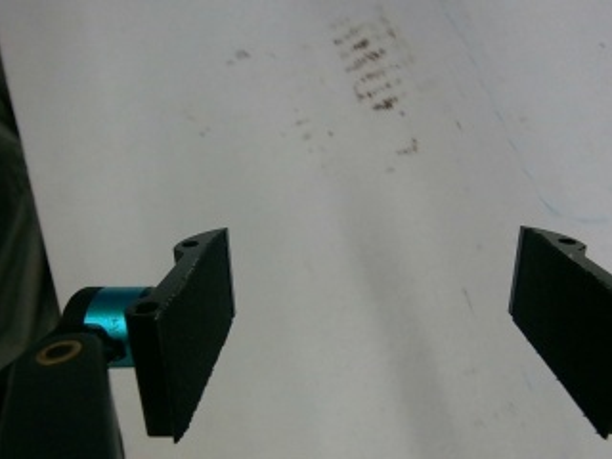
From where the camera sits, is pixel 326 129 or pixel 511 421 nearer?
pixel 511 421

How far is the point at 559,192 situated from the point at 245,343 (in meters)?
0.205

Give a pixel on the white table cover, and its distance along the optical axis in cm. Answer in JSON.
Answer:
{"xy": [373, 238], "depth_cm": 24.6}

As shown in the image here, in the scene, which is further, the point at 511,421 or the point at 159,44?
the point at 159,44

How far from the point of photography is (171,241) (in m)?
0.266

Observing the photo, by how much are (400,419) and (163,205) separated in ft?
0.631

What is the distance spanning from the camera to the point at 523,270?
3.80 inches

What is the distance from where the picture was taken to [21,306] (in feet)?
1.008

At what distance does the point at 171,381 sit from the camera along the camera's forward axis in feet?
0.232

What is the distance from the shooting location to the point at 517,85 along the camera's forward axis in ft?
0.822

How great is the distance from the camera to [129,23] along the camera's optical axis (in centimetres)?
29.9

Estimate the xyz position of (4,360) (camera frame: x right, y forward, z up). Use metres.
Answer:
(-0.206, 0.295, -0.090)

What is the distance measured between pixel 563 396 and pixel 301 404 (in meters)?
0.143

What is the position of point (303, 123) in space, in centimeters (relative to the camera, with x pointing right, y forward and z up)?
(-0.1, 26.6, 6.8)

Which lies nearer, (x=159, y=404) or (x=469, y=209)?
(x=159, y=404)

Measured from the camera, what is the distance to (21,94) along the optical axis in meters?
0.304

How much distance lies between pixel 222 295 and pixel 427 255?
0.168 meters

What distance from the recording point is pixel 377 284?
0.241m
